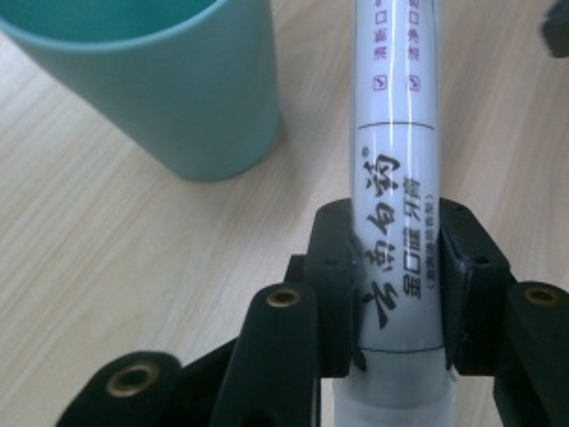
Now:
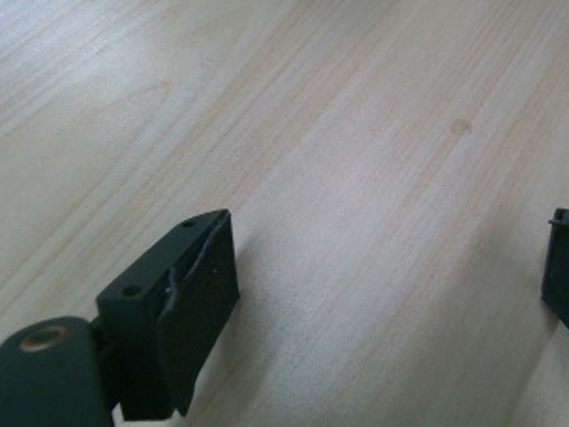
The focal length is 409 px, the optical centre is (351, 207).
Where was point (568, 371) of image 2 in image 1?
out of view
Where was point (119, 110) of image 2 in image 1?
[107, 345]
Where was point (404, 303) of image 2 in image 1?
out of view
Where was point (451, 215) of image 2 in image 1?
hidden
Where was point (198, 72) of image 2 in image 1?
[160, 302]
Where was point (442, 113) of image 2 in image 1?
hidden
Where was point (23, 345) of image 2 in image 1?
on the gripper
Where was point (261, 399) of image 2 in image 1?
out of view
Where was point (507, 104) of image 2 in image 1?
hidden
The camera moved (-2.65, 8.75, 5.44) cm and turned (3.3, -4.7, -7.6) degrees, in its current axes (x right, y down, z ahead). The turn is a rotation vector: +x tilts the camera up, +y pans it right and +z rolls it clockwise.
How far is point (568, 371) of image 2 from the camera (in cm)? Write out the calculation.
Same point in image 1: out of view, so can't triangulate
Depth: about 9.9 cm
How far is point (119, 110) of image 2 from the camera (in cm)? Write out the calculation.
Same point in image 1: (107, 345)
Lens distortion: small
With the camera's turn undone = (107, 345) rotated by (-3.3, 4.7, 7.6) degrees = (130, 334)
Disparity in y = 334 - 110 = 224 px
Pixels from centre = 334 - 207 = 127 px
Depth = (focal length * move down - pixels from centre * move ahead) / disparity = (409 * 8.75 - 127 * 5.44) / 224 = (3578.75 - 690.88) / 224 = 2887.87 / 224 = 12.9 cm
